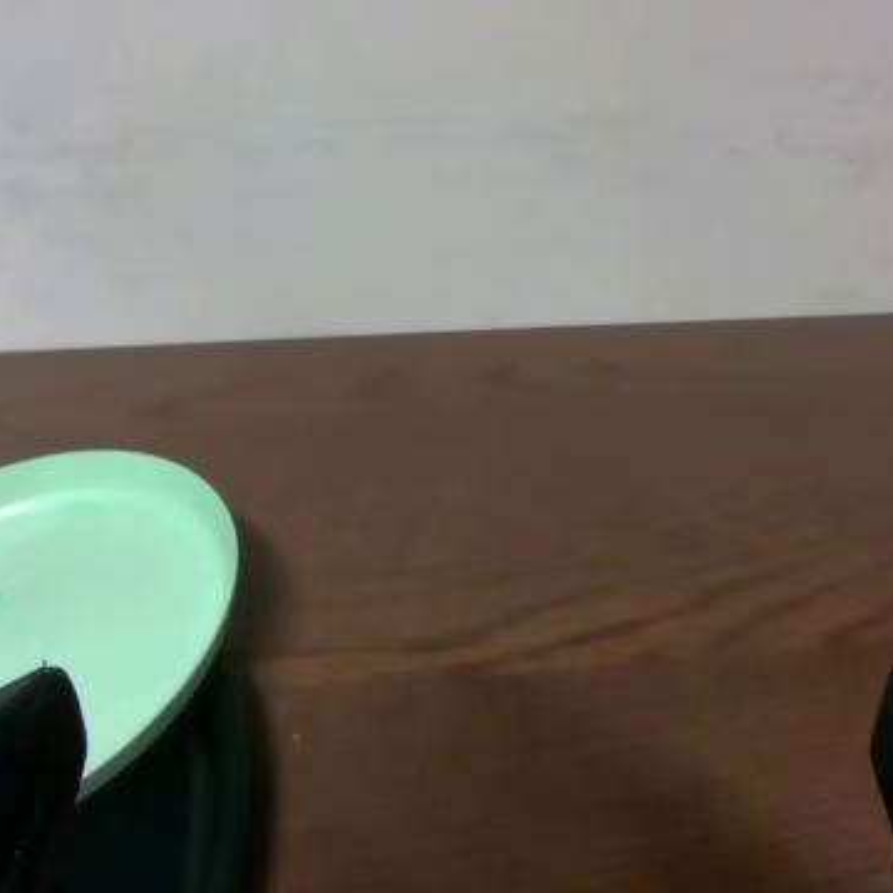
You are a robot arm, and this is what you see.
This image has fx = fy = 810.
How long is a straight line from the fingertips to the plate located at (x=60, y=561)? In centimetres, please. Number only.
30.1

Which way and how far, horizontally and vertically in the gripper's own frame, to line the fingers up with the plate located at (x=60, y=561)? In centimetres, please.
left 17.3, down 11.7

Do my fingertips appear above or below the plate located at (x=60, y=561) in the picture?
below

